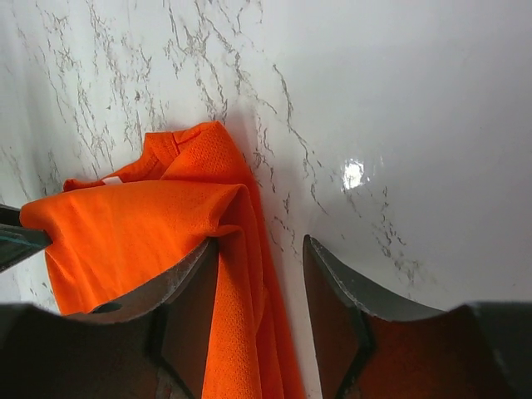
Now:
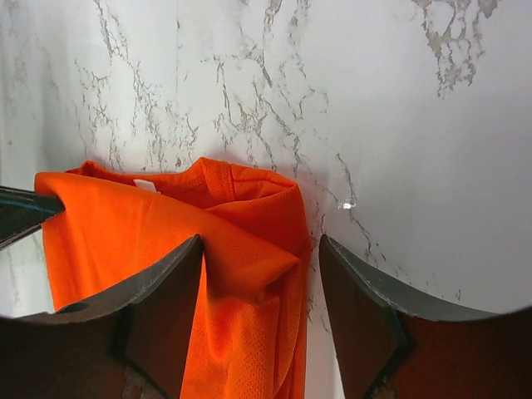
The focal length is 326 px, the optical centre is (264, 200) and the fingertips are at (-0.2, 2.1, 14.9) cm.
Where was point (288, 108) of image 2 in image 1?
[227, 24]
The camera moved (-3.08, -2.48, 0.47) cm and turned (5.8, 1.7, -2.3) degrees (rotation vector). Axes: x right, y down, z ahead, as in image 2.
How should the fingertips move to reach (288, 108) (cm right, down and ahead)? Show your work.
In image 1: (227, 24)
Lens distortion: small
Without the rotation = (227, 24) rotated by (-5.8, -1.7, 2.3) degrees = (225, 63)
Shift in x = 225 - 288 = -63 px
Pixels from centre = 225 - 264 = -39 px
Depth = (focal length · move right - pixels from centre · move ahead) / shift = (326 · (-3.08) - (-39) · 0.47) / (-63) = (-1004.08 - (-18.33)) / (-63) = -985.75 / (-63) = 15.6 cm
Right of the camera = (x - centre x) · depth / focal length = (288 - 264) · 15.6 / 326 = 1.1 cm
Down from the camera = (y - centre y) · depth / focal length = (108 - 200) · 15.6 / 326 = -4.4 cm
From the fingertips = (right, down, depth) - fingertips = (1.1, -4.4, 15.6) - (-0.2, 2.1, 14.9) = (1.3, -6.5, 0.7) cm
Between the fingers? no
